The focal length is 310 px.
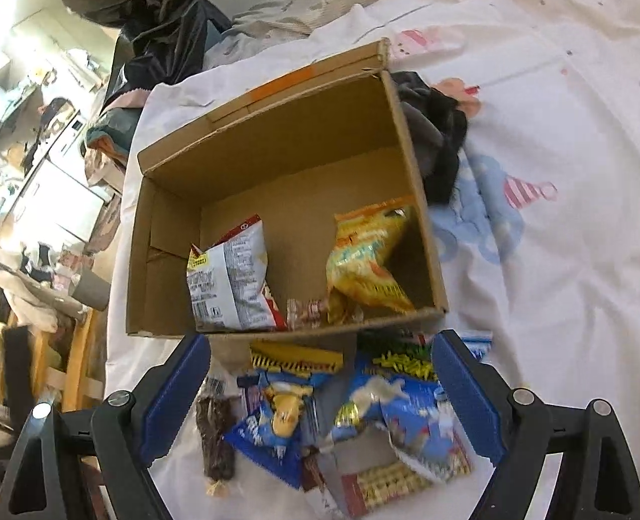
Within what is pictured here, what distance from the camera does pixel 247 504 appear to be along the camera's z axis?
21.6 centimetres

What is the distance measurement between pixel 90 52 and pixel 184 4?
110.84 inches

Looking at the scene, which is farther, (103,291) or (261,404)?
(103,291)

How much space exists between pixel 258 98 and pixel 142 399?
1.410 ft

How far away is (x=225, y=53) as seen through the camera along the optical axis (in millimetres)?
777

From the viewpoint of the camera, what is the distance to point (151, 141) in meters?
0.518

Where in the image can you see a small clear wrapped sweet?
(305, 311)

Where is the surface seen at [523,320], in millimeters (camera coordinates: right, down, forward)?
(150, 46, 190)

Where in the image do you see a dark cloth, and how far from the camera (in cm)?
[439,137], 26.0 cm

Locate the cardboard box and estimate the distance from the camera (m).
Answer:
[282, 197], 0.335 m

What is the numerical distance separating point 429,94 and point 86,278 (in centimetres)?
182.5

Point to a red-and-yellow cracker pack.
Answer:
[383,489]

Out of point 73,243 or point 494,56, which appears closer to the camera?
point 494,56

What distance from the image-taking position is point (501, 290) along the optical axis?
0.692 ft

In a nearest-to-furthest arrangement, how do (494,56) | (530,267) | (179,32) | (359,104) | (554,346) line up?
(554,346)
(530,267)
(359,104)
(494,56)
(179,32)

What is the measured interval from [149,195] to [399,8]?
66.1 centimetres

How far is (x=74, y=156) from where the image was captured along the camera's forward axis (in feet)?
6.602

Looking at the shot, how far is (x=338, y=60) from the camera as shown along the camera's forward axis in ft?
1.139

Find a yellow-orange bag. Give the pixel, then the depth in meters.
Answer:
(368, 262), 0.209 meters

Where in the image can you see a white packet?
[228, 282]

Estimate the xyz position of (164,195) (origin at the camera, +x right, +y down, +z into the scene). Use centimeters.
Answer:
(-18.5, -7.5, 32.9)

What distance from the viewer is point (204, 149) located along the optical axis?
27.8 centimetres

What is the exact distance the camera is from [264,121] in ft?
0.819
